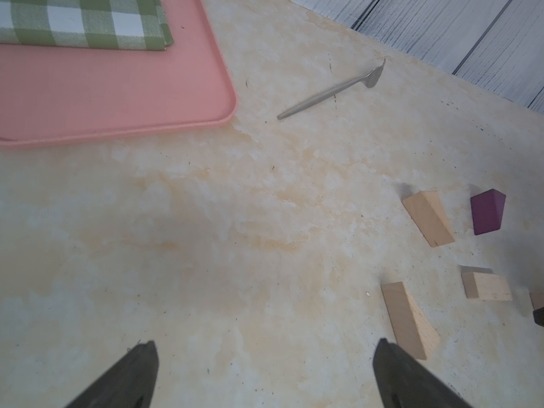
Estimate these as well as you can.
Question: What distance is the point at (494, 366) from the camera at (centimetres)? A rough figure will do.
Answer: The point at (494, 366) sits about 27 cm away.

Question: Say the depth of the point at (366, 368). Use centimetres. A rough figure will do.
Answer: It's roughly 22 cm from the lens.

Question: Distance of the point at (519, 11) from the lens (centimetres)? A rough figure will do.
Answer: I'd estimate 44 cm.

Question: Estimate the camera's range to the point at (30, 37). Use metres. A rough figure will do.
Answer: About 0.19 m from the camera.

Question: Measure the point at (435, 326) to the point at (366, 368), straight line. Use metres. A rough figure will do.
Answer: Looks like 0.10 m.

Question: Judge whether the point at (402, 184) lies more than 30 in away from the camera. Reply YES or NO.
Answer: NO

